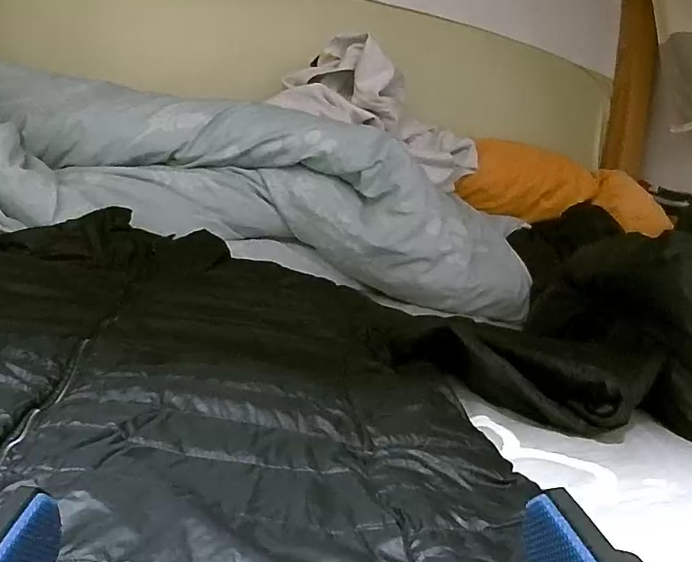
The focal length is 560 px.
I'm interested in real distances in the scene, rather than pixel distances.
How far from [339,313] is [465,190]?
0.53m

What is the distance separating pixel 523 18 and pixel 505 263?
2.184ft

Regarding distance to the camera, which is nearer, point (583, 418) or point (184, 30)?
point (583, 418)

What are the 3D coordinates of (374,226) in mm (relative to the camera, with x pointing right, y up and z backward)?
(38, 72, -731)

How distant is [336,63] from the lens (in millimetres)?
934

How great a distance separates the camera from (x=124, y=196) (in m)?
0.66

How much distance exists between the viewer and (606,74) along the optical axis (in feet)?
3.87

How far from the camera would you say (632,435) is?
0.41m

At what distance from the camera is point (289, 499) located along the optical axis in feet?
0.71

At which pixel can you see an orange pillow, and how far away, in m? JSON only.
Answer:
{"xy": [547, 191], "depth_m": 0.977}

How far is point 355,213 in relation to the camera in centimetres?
73.7

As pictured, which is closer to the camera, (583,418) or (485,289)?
(583,418)

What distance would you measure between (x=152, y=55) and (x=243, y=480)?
99.5 centimetres

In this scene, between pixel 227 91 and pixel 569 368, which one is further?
pixel 227 91

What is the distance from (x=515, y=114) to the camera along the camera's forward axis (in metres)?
1.16

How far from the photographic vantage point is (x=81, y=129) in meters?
0.69

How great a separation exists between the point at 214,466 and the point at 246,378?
117 millimetres

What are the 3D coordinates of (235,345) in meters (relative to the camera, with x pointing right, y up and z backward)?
(-0.081, -0.047, -0.403)
